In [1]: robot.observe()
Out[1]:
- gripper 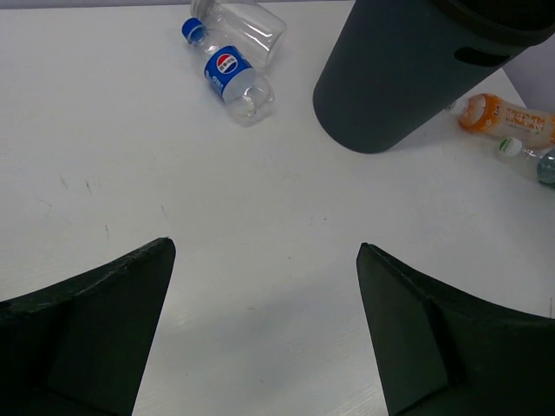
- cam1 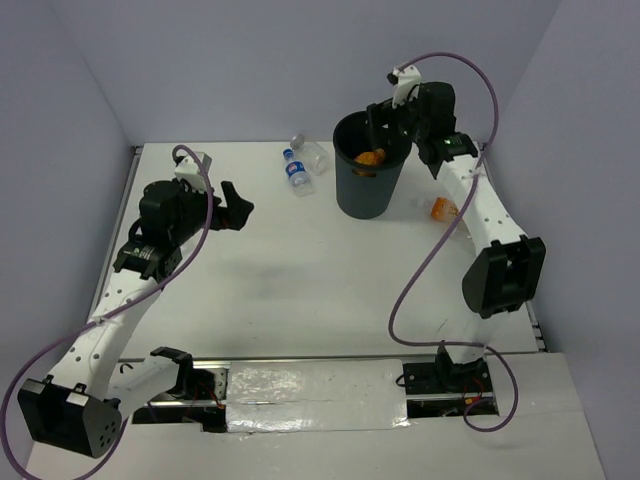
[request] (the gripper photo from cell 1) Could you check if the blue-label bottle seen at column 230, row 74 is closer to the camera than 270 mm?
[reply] nope
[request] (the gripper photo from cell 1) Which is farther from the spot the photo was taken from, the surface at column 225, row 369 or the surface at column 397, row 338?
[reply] surface at column 225, row 369
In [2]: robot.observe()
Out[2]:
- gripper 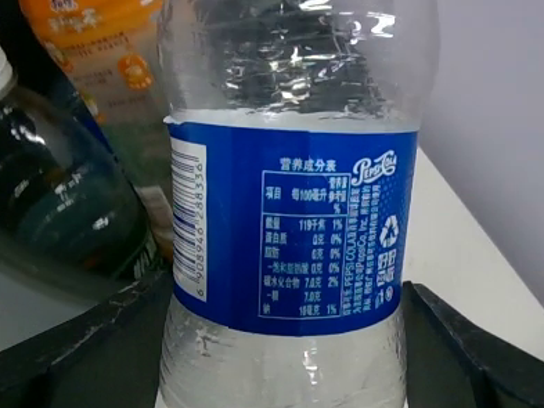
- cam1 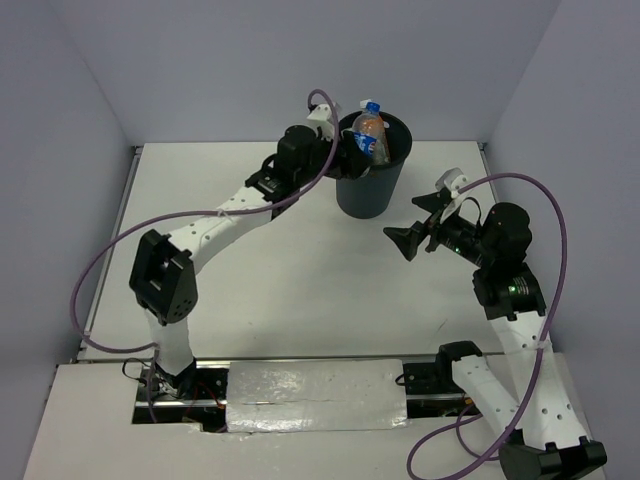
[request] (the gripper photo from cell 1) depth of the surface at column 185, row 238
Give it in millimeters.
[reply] 394
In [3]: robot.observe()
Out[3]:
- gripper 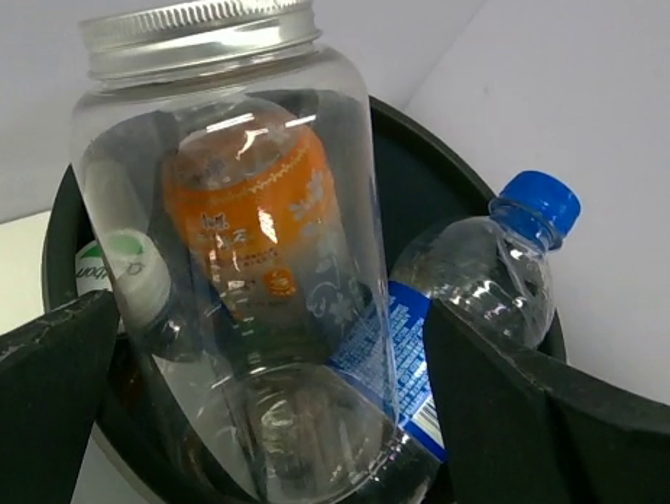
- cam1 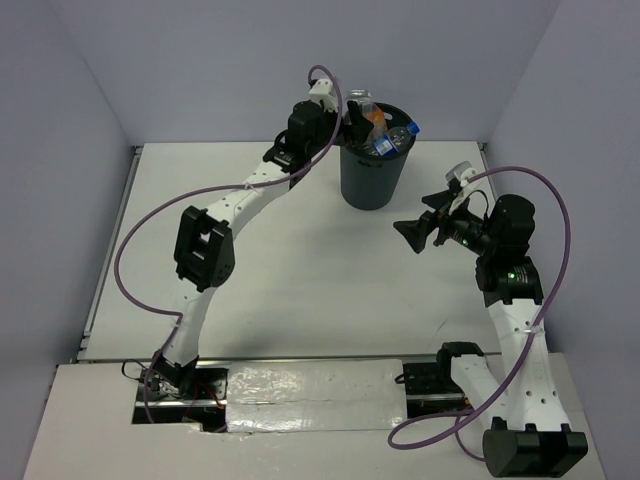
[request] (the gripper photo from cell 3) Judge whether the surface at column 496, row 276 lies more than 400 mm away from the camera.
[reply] nope
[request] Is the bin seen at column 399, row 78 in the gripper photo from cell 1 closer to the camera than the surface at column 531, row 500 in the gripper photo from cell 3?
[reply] nope
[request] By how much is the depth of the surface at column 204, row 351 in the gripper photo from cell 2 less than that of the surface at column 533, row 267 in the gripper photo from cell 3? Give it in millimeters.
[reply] 93
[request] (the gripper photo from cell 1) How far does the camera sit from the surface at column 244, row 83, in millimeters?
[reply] 430
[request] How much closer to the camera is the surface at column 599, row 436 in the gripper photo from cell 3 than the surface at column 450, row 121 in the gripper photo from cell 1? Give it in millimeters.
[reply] 529
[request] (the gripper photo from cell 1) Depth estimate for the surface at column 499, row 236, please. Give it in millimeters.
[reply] 539
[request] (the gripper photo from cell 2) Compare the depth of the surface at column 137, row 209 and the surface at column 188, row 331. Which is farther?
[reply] surface at column 137, row 209
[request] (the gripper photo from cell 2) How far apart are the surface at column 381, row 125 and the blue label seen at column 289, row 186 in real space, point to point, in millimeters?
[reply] 24
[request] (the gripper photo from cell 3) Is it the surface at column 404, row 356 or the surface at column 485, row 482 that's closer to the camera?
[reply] surface at column 485, row 482
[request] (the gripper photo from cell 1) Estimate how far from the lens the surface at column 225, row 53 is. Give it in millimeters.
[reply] 432
